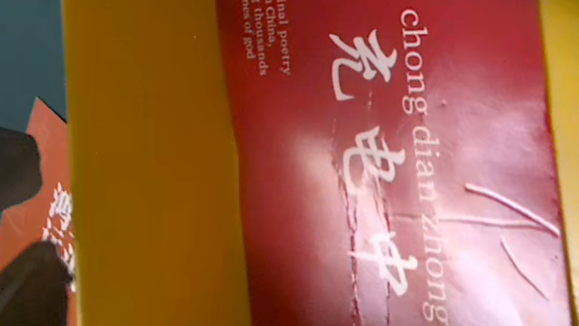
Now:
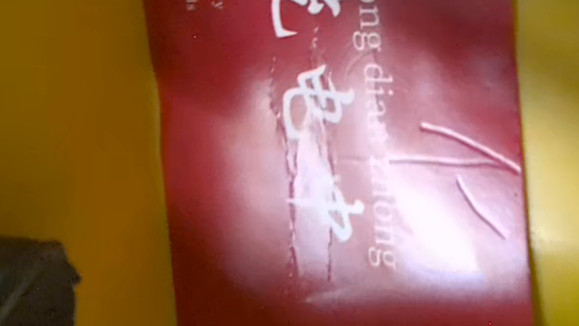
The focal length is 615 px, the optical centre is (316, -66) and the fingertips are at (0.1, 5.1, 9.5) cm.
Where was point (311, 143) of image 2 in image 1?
[368, 200]
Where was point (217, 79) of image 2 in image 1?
[286, 138]
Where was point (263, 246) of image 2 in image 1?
[329, 296]
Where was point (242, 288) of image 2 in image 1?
out of view
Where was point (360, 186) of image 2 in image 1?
[413, 243]
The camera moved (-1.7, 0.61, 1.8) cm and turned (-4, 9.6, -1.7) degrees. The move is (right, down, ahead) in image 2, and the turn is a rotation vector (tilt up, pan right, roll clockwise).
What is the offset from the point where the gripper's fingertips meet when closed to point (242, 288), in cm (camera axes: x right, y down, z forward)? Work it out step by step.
Same point in image 1: out of view, so can't triangulate
Depth by eye ≈ 16.0 cm
Right of the camera ≈ -2.0 cm
Down from the camera ≈ 8.6 cm
From the fingertips = (right, down, depth) - fingertips = (-2.0, 8.6, 16.0) - (0.1, 5.1, 9.5) = (-2.1, 3.5, 6.5) cm
Would closing now pinch that exact spot? no
